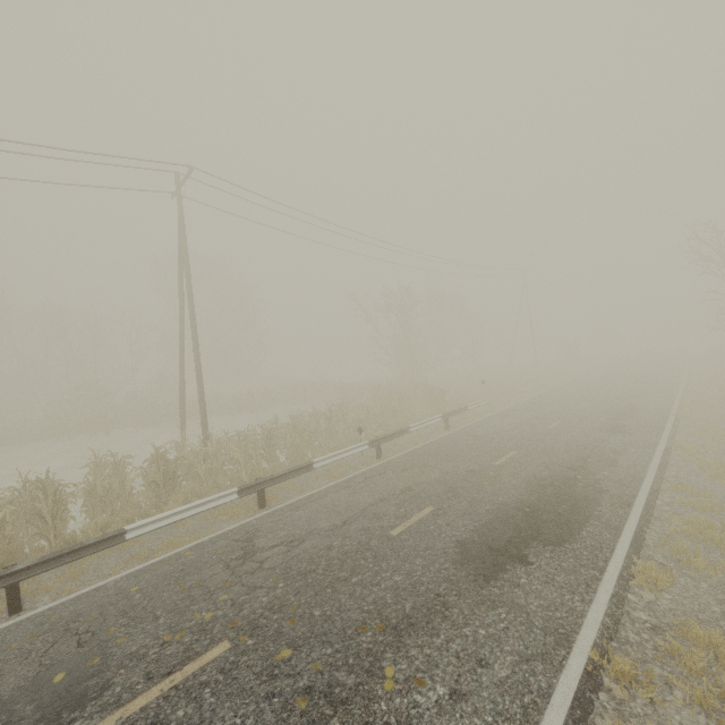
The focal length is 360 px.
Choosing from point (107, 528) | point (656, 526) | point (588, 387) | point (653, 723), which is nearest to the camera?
point (653, 723)

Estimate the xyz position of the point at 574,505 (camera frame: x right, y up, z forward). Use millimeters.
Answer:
(4839, -3264, 8258)

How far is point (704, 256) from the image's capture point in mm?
22156

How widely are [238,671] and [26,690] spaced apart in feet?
8.84

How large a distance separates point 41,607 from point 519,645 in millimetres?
7925

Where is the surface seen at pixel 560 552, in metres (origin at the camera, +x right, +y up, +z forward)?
(3.59, -3.45, 6.58)

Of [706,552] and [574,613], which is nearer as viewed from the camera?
[574,613]

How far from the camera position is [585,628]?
16.1 feet

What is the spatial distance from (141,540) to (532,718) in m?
8.73

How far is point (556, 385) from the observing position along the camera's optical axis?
27516 millimetres

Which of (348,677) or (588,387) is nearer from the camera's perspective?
(348,677)

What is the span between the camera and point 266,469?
12.2m

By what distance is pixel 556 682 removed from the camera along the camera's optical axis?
13.7ft

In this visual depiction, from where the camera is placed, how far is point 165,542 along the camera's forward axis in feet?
28.4

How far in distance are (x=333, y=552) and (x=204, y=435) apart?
33.9 feet

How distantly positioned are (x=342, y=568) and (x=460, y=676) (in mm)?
2713

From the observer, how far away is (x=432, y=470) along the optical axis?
11.2 meters

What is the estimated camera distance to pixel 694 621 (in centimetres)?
495

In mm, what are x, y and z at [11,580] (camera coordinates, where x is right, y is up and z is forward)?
(-6124, -3809, 6332)

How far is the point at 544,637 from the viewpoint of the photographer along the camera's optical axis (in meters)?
4.80

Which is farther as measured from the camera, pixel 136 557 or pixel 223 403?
pixel 223 403

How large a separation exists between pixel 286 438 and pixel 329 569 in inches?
349

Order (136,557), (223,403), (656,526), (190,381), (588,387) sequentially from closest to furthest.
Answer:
(656,526) < (136,557) < (588,387) < (223,403) < (190,381)
